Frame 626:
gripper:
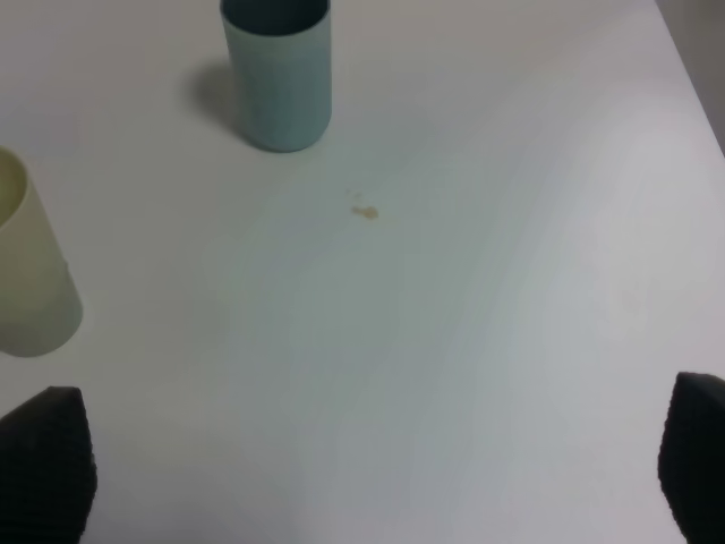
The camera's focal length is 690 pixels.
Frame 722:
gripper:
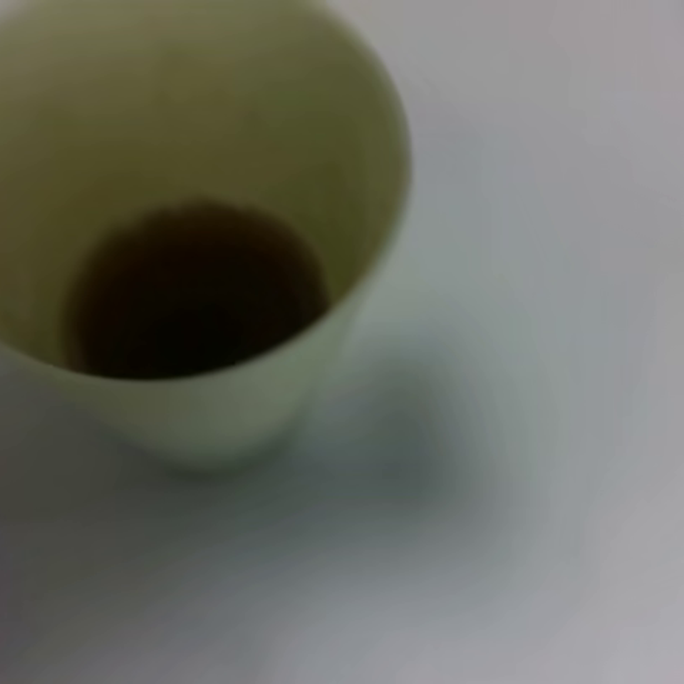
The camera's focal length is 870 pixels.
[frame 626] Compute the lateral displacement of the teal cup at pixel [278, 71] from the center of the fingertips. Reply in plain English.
Seen from the wrist camera, the teal cup at pixel [278, 71] is offset from the fingertips by 0.046 meters to the left.
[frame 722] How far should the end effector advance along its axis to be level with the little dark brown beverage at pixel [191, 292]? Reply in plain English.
The remaining forward travel before the fingers are even with the little dark brown beverage at pixel [191, 292] is 0.106 meters.
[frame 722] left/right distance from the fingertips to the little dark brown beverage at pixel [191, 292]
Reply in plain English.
I need to move sideways to line up with the little dark brown beverage at pixel [191, 292], and the move is 0.034 meters to the left.
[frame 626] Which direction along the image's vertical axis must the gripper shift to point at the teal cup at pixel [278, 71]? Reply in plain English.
To aim directly at the teal cup at pixel [278, 71], the end effector must shift, in its own camera frame, up.
